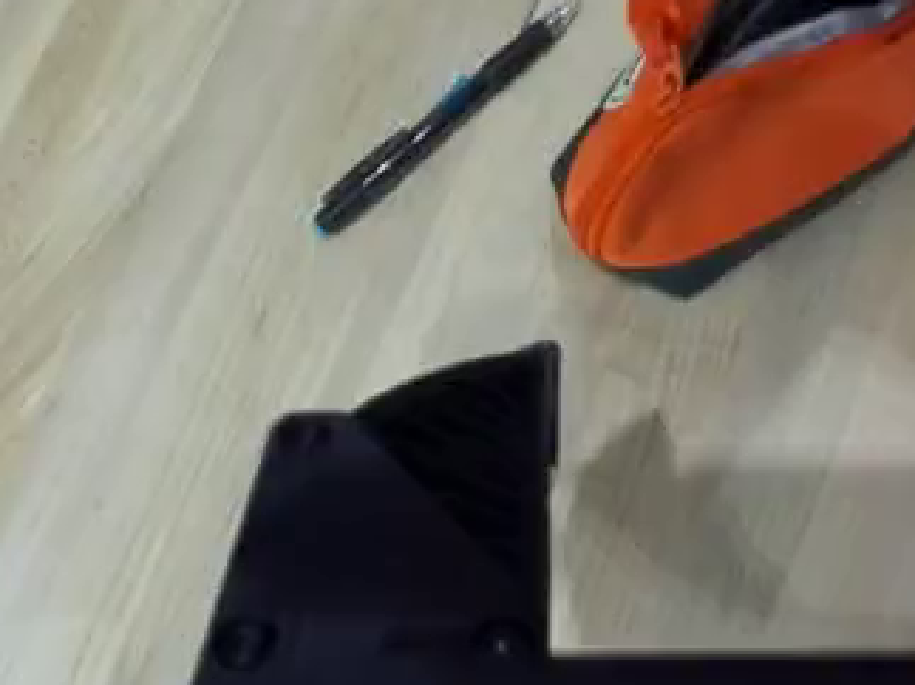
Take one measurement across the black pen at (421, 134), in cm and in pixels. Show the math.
Real span ≈ 14.6 cm
Edges: (315, 228), (575, 0)
Span in pixels = √((575 - 315)² + (228 - 0)²) = 346 px
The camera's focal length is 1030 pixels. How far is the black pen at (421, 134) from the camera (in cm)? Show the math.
Distance = focal length · real span / span in pixels = 1030 · 14.6 / 346 = 43.5 cm
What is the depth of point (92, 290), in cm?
46.0
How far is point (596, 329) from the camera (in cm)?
40.4
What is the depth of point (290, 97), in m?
0.46
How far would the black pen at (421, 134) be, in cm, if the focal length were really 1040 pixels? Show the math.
Distance = focal length · real span / span in pixels = 1040 · 14.6 / 346 = 43.9 cm
